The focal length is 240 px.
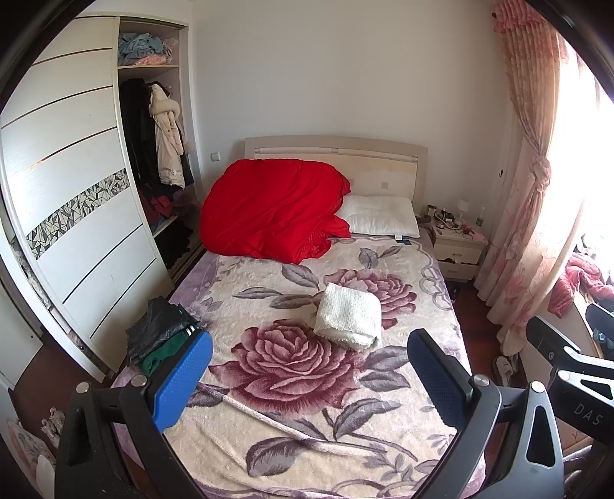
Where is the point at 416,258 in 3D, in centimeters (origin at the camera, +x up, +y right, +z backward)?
(0.8, 53.2, -108.7)

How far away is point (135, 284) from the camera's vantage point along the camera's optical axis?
4.154 feet

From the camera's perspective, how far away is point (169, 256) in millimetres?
2000

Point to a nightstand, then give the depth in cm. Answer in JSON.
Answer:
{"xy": [458, 245], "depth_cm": 146.9}

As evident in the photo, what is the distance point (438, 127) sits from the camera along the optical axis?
130.7 centimetres

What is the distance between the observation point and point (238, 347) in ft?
2.36

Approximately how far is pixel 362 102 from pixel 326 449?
5.964 feet

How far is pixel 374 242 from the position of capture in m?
1.23

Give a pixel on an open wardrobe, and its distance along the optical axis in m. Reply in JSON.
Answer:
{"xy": [153, 154], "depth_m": 1.514}

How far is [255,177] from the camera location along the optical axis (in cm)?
135.0

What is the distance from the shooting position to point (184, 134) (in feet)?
5.26

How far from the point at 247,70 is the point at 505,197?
2.22m

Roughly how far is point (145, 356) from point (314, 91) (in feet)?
5.85

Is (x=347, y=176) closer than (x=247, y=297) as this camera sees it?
No

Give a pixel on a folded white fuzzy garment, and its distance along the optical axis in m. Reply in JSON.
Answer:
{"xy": [349, 320], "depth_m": 0.735}

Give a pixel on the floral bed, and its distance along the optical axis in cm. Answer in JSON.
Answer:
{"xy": [268, 441], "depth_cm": 45.0}

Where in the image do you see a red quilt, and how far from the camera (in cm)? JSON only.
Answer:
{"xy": [272, 209], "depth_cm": 124.7}

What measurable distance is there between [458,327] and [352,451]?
1.901 feet

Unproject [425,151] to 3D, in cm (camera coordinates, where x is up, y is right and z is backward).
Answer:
(77.4, 82.2, -138.9)

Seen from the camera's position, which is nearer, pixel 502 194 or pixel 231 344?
pixel 231 344

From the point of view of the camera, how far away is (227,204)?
51.45 inches

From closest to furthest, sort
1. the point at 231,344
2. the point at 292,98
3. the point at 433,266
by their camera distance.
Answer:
the point at 231,344 → the point at 433,266 → the point at 292,98
